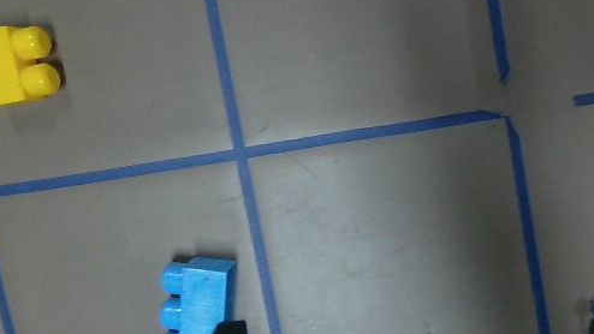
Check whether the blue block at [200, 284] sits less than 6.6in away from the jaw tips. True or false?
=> False
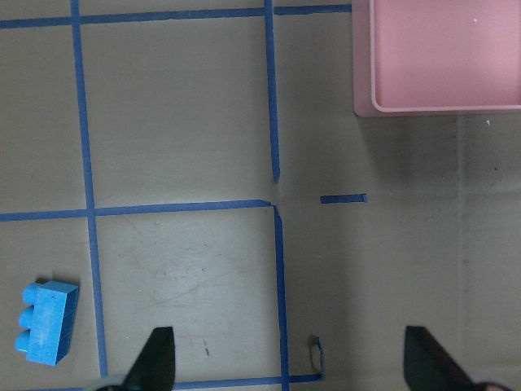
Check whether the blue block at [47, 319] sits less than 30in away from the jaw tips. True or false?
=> True
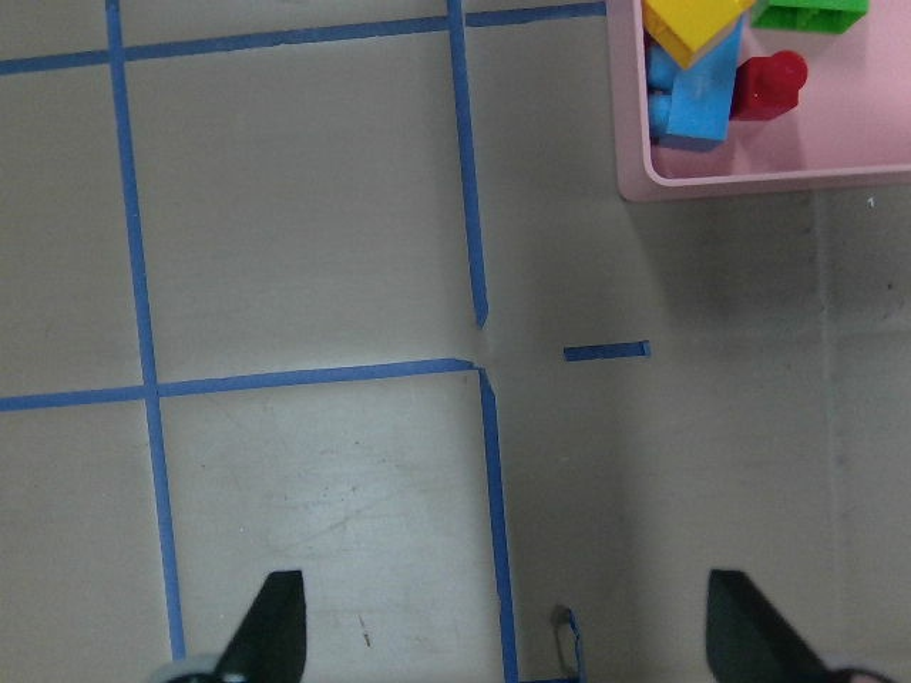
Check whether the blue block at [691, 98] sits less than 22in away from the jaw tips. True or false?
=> True
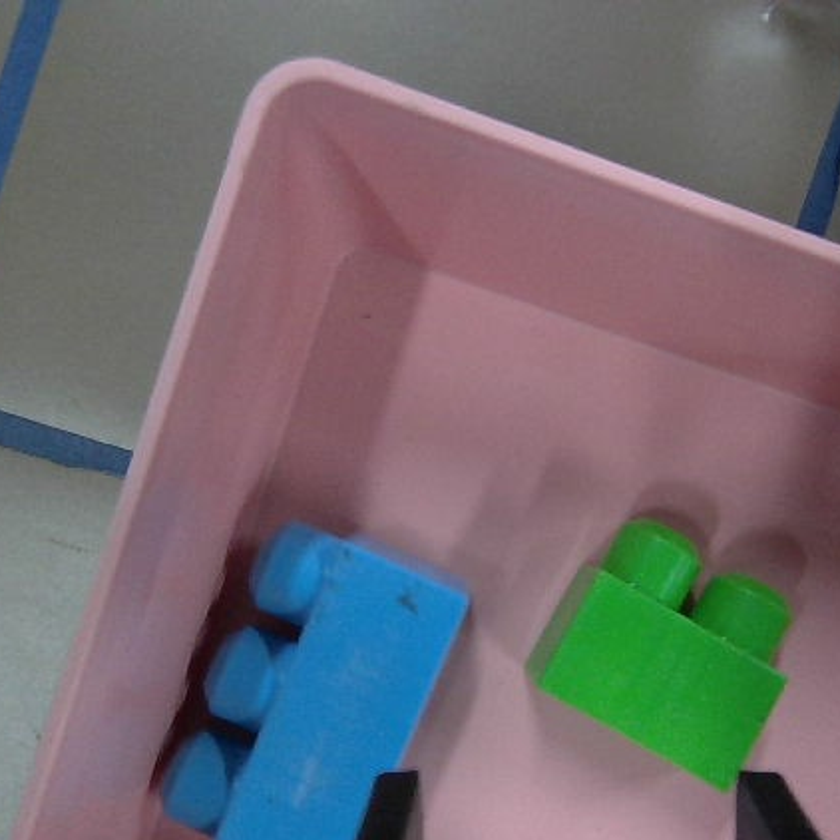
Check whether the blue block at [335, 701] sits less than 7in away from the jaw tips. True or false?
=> True
